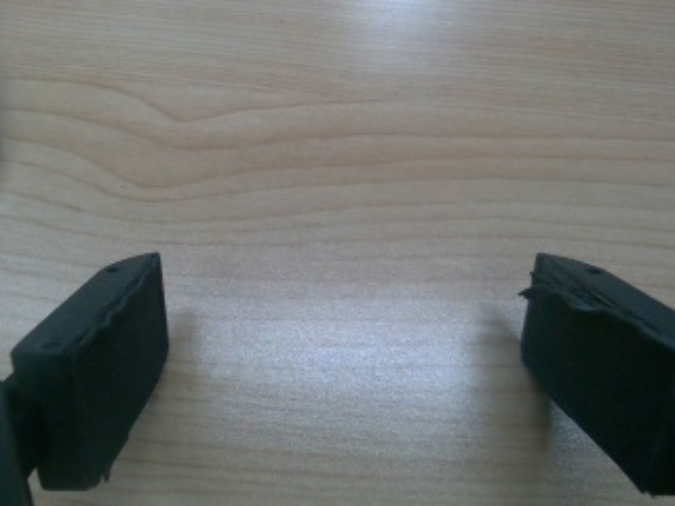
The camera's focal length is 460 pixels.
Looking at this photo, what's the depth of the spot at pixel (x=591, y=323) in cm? 7.4
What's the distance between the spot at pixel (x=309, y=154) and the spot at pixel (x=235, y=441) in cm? 7.7
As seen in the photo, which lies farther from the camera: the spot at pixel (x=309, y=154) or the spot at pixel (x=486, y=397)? spot at pixel (x=309, y=154)
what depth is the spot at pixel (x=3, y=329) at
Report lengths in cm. 10.0
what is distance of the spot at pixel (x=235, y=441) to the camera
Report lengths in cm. 9.4
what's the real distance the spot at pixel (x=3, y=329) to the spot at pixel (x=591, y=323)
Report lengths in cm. 12.0
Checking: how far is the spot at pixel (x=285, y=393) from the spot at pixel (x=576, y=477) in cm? 6.2
